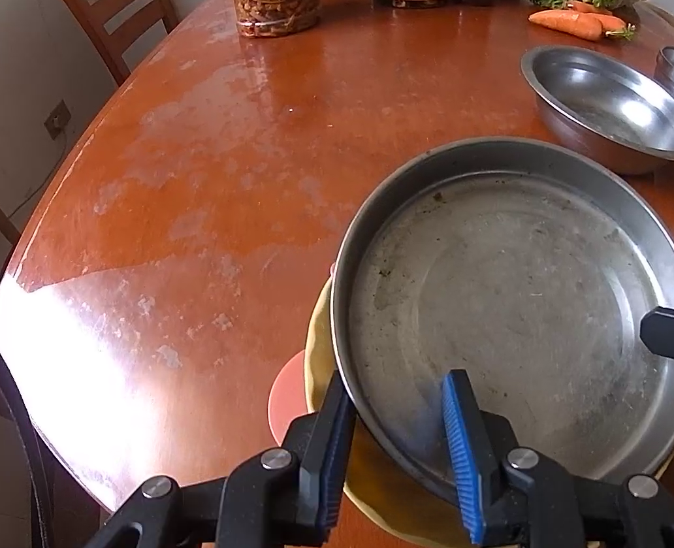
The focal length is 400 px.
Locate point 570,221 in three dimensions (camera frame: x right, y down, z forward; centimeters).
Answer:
(9.5, -2.2, 14.4)

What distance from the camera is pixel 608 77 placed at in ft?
0.821

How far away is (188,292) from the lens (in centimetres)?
20.5

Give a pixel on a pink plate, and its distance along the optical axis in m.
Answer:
(286, 398), 0.137 m

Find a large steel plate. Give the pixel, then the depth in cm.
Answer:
(511,307), 13.7 cm

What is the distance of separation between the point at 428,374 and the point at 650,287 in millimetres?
100

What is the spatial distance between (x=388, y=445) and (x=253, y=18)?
42.8 cm

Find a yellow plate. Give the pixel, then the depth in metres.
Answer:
[381,503], 0.104 metres

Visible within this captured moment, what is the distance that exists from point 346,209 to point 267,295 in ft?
0.219

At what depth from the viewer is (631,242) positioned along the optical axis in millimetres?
133

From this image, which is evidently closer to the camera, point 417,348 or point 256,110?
point 417,348

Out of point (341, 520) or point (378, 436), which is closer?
point (378, 436)

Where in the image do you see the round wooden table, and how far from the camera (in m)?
[224, 163], 0.260 m

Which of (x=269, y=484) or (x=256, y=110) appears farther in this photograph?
(x=256, y=110)

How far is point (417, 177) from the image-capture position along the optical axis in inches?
5.71

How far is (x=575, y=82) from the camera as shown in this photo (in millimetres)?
259

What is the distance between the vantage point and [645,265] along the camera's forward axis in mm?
129

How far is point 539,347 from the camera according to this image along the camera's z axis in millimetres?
130

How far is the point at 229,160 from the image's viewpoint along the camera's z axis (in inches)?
10.31

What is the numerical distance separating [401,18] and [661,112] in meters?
0.296

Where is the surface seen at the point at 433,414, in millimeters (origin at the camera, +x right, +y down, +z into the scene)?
(30, 45, 121)
